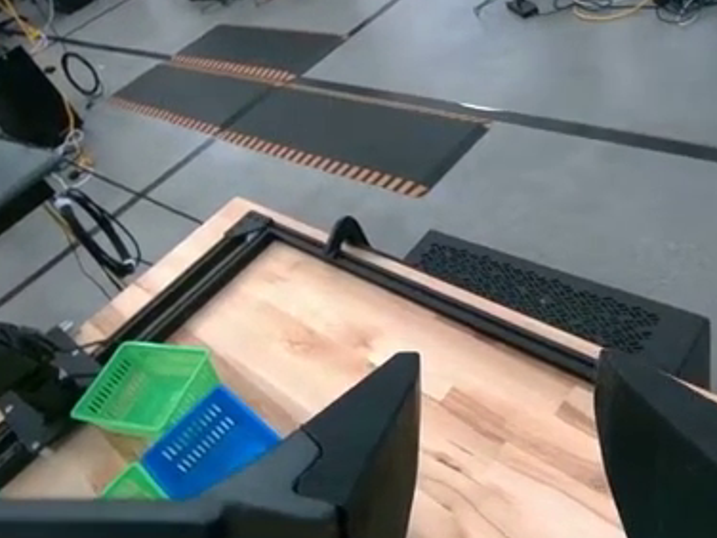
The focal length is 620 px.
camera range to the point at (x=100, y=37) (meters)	5.8
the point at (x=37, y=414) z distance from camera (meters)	0.9
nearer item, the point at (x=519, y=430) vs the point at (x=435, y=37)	point at (x=519, y=430)
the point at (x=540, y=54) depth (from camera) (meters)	3.0
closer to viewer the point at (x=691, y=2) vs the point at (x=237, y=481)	point at (x=237, y=481)
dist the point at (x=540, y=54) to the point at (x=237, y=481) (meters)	3.3
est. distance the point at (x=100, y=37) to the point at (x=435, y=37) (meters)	3.5
